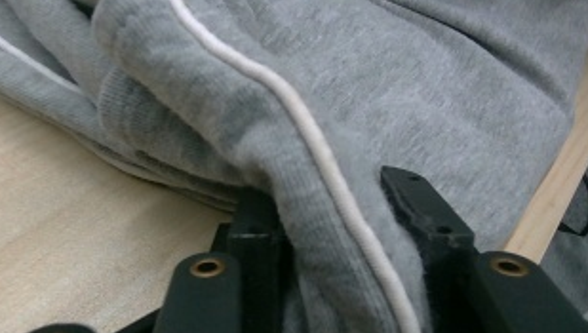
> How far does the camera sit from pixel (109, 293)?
10.2 centimeters.
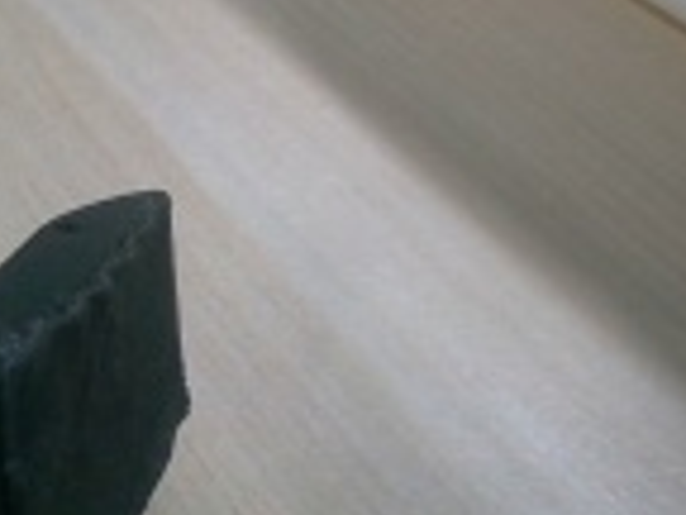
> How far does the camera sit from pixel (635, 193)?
13.9 centimeters.
